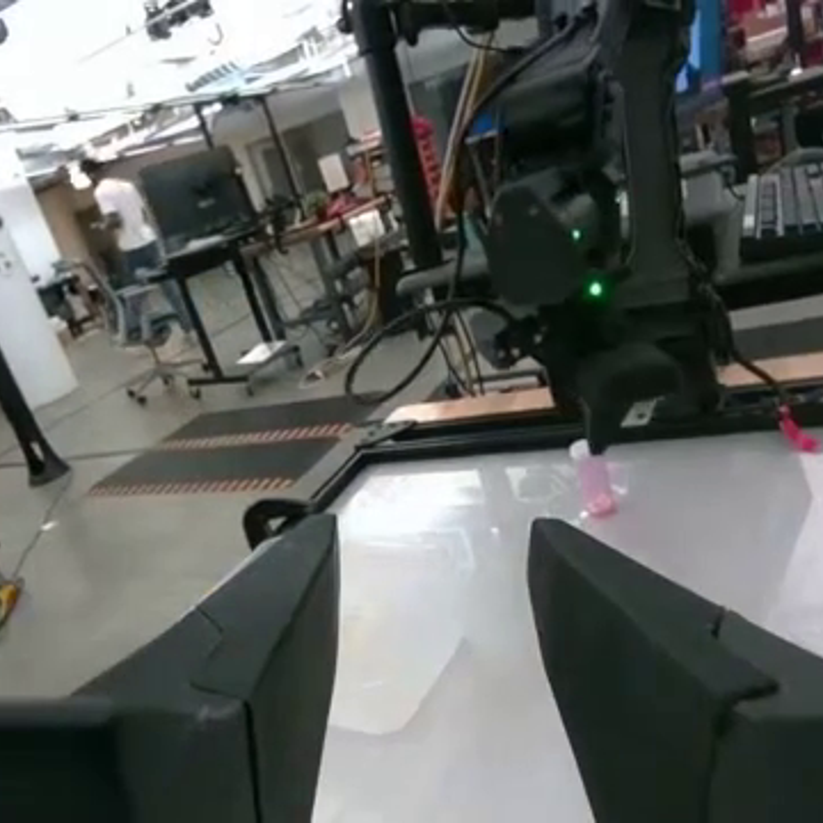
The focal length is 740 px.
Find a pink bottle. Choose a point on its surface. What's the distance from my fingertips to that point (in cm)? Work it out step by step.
Where the fingertips would meet: pixel (438, 548), depth ~ 11.0 cm
Pink bottle: pixel (595, 481), depth ~ 63.2 cm
Ahead = object depth - fingertip depth = 63.2 - 11.0 = 52.2 cm
Right of the fingertips ~ 18.2 cm
Down from the fingertips ~ 3.4 cm
Total distance = sqrt(ahead**2 + right**2 + down**2) = sqrt(52.2**2 + 18.2**2 + 3.4**2) = 55.4 cm
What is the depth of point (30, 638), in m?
2.569
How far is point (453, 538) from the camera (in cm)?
68.1
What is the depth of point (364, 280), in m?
4.905
